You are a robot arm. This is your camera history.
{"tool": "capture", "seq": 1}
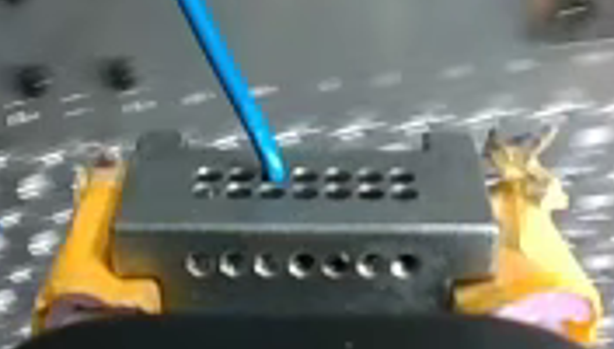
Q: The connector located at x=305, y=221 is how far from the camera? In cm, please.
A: The camera is 11.7 centimetres from the connector located at x=305, y=221.
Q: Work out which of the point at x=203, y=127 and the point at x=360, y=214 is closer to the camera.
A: The point at x=360, y=214 is closest.
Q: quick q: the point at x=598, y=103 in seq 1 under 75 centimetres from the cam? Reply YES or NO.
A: YES
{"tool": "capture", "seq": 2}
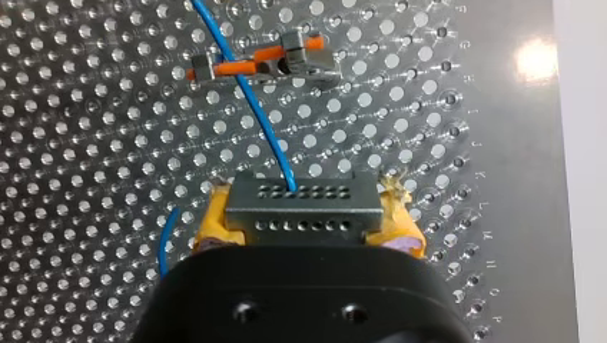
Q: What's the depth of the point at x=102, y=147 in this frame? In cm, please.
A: It's 31.7 centimetres away.
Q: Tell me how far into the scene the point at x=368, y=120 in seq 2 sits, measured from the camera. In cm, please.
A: 29.4 centimetres.
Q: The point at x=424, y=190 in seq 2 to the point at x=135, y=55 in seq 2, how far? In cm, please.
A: That's roughly 22.3 centimetres.
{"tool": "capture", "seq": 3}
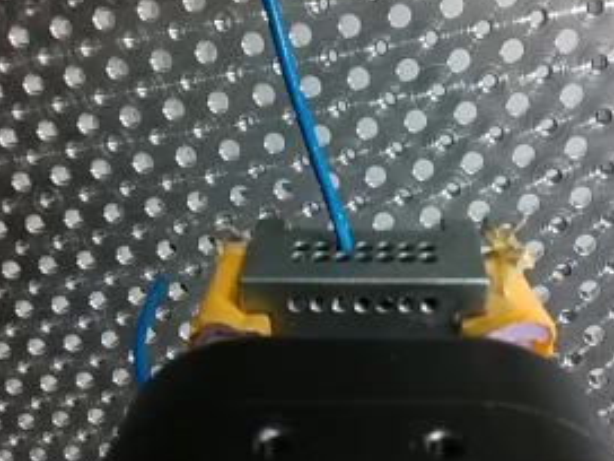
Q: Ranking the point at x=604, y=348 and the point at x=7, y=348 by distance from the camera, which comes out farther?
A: The point at x=7, y=348 is further.
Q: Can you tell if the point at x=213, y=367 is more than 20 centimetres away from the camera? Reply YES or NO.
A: NO
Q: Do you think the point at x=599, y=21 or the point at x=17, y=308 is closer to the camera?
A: Pretty sure it's the point at x=599, y=21.
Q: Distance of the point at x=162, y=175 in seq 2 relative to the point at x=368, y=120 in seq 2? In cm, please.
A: My estimate is 15.3 centimetres.
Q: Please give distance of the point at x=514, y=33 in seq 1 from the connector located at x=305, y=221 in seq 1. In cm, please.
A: ~21.0 centimetres
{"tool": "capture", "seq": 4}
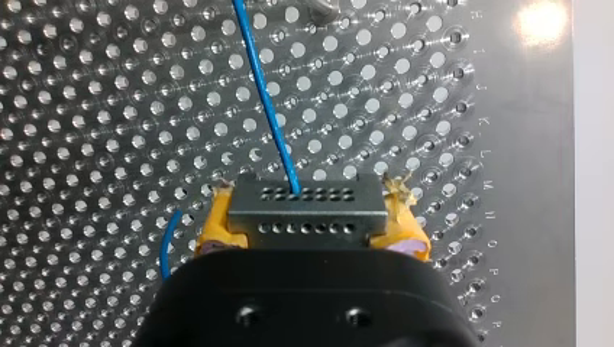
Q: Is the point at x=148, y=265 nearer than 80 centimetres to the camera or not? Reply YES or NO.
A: YES
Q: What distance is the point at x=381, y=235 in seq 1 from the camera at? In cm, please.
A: It's roughly 11.6 centimetres from the lens.
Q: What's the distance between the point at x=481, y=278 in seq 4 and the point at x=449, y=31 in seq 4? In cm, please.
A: Roughly 17.4 centimetres.
